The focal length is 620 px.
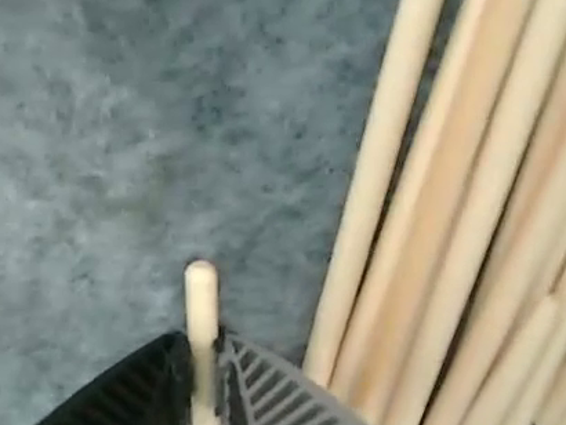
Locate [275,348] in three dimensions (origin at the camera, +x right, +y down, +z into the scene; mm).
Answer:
(-1, 25, 113)

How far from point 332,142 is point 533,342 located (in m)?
0.047

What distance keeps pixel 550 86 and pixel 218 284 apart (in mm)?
59

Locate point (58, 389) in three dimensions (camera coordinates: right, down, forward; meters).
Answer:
(-0.043, 0.034, 0.116)

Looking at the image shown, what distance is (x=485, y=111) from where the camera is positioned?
3.68 inches

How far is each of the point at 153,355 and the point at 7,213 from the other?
3.5 cm

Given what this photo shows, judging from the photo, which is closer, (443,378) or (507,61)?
(507,61)

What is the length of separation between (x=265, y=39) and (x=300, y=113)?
0.47 inches

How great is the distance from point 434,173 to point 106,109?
0.165 feet

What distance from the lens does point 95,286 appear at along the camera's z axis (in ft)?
0.349

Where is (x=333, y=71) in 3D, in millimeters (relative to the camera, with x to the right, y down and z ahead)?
(7, -20, 93)

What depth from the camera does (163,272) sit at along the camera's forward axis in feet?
0.346

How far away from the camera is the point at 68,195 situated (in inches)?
3.91

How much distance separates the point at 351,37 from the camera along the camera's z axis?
91 millimetres

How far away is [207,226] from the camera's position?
10.2 centimetres

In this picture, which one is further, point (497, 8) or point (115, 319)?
point (115, 319)

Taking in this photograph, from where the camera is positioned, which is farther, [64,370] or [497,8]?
[64,370]

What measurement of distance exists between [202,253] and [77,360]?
34 millimetres

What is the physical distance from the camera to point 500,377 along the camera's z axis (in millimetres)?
109

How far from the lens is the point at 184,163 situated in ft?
0.321

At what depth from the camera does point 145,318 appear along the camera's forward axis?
10.9 cm
